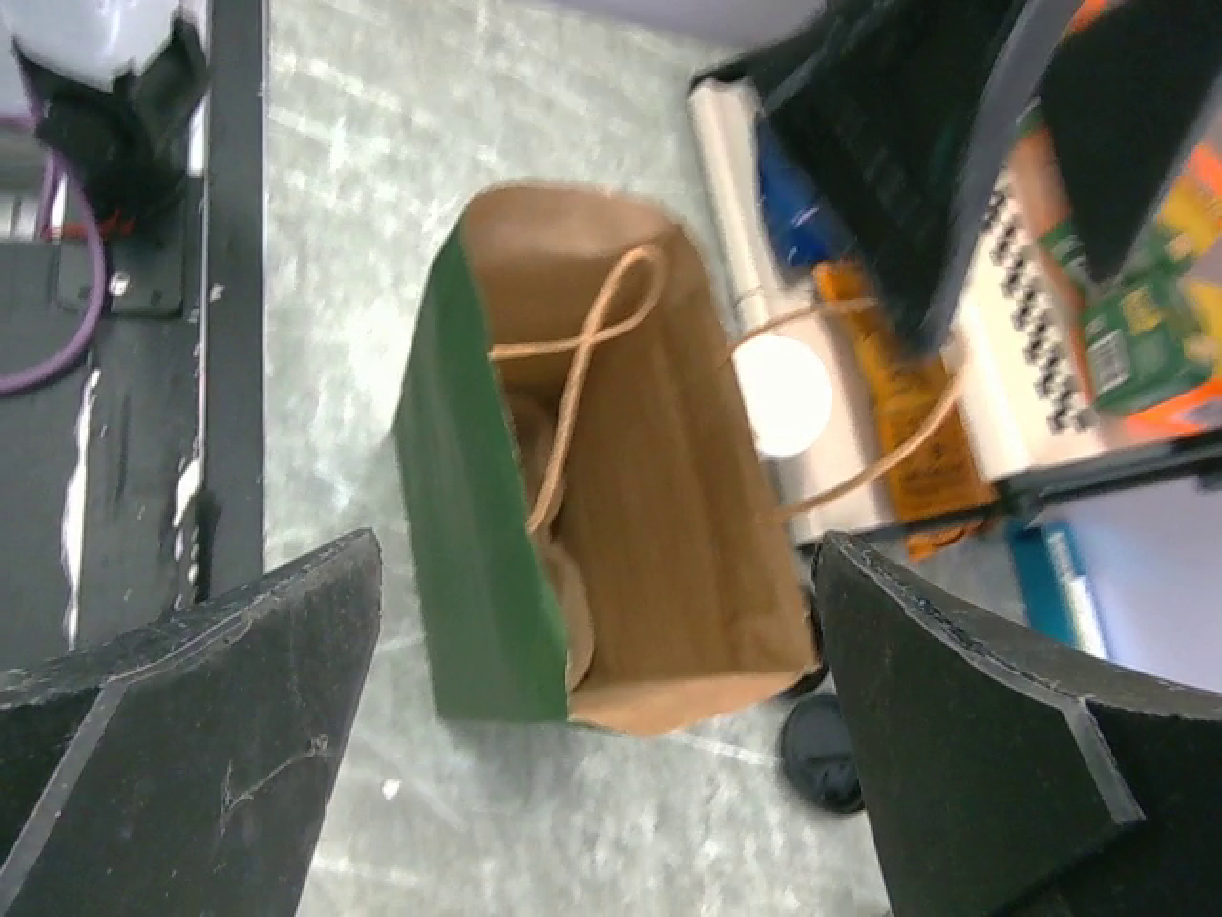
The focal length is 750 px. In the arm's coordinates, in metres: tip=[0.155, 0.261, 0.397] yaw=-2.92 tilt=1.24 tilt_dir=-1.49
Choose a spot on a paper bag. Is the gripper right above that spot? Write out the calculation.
Paper bag: pixel (669, 524)
Going straight down, the gripper lands at: (398, 667)
Gap right in the picture ≈ 0.116 m
Gap up in the picture ≈ 0.067 m
Picture right, in the arm's axes = (cos(yaw), sin(yaw)) = (cos(-2.92), sin(-2.92)) = (-0.976, -0.220)
Picture up, in the arm's axes = (-sin(yaw), cos(yaw)) = (0.220, -0.976)
Move = gap right * picture right + gap up * picture up = 0.116 * (-0.976, -0.220) + 0.067 * (0.220, -0.976) = (-0.098, -0.091) m
New position = tip + move = (0.155, 0.261) + (-0.098, -0.091) = (0.057, 0.170) m
Length of the move = sqrt((-0.098)^2 + (-0.091)^2) = 0.134 m
Lined up (within 0.02 m)? 0.134 >= 0.02, so no
